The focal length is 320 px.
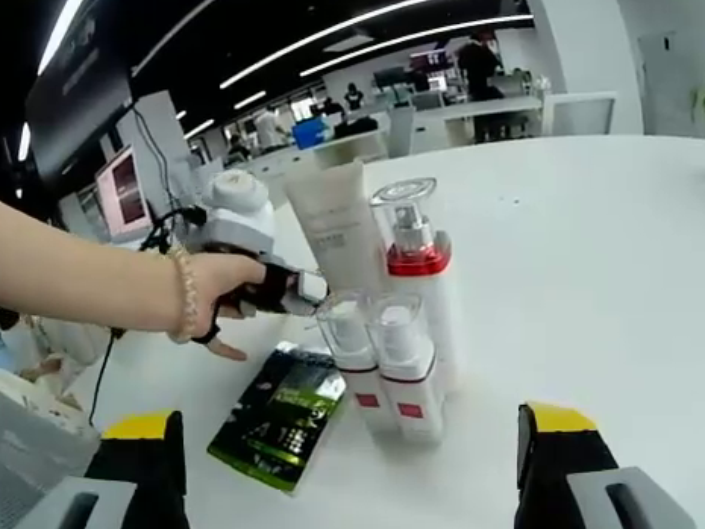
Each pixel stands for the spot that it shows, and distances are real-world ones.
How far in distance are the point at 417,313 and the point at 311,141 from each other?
2.895m

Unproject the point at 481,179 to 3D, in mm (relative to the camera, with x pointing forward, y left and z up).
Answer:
(674, -293, 195)

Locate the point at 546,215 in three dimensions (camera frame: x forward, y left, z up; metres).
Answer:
(0.437, -0.306, 0.078)

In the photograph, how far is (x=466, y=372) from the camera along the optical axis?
25.4 cm

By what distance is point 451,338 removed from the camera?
0.206m

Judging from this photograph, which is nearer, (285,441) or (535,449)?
(535,449)

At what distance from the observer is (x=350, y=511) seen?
173 mm

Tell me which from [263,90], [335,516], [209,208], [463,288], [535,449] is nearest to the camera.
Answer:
[535,449]

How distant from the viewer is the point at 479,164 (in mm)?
789

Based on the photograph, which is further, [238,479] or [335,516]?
[238,479]

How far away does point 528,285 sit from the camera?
0.320m

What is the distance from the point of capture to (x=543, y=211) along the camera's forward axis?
0.454 metres

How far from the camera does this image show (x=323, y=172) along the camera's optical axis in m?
0.196

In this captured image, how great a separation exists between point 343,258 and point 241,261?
0.099 metres

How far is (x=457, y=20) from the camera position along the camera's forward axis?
3910 mm

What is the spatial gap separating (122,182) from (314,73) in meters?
5.261

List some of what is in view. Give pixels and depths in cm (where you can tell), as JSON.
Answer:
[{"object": "tall white tube", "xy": [337, 223], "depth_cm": 20.7}, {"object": "red band", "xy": [414, 259]}, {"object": "white basket", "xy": [20, 461]}]

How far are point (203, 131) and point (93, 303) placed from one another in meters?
6.014
